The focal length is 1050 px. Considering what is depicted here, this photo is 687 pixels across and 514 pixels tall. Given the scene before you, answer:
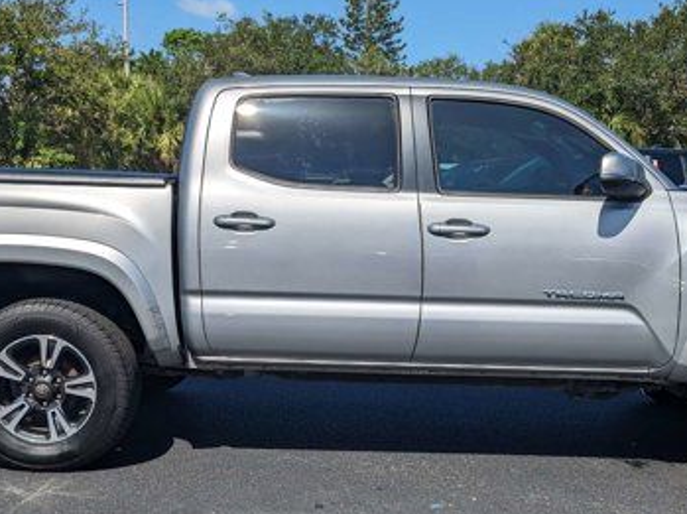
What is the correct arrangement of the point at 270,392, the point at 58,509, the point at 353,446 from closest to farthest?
1. the point at 58,509
2. the point at 353,446
3. the point at 270,392

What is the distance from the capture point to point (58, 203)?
16.6 feet

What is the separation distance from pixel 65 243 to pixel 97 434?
3.06ft

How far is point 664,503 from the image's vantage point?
472cm

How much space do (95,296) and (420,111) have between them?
188 cm

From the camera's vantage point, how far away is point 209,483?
4.98m

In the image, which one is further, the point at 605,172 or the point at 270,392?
the point at 270,392

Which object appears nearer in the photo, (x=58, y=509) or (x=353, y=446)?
(x=58, y=509)

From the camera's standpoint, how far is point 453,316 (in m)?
4.95

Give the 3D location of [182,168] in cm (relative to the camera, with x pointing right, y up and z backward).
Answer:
(-78, 43, -513)

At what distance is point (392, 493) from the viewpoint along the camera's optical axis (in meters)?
4.83

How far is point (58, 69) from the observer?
29.1m

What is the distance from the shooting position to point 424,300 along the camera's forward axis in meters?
4.96

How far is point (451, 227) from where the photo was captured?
16.2ft

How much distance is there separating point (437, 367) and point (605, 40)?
36.4 metres

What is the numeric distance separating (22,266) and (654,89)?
3428 cm

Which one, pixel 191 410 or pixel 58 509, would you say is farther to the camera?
pixel 191 410

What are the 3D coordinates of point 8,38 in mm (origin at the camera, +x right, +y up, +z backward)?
(-8843, 5760, -28290)

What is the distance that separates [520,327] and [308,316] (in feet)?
3.31

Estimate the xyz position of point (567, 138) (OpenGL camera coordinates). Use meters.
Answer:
(1.10, 0.58, -5.15)

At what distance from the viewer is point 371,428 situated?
599cm

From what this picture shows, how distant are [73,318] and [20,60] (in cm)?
2527

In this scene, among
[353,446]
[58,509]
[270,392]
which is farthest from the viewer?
[270,392]
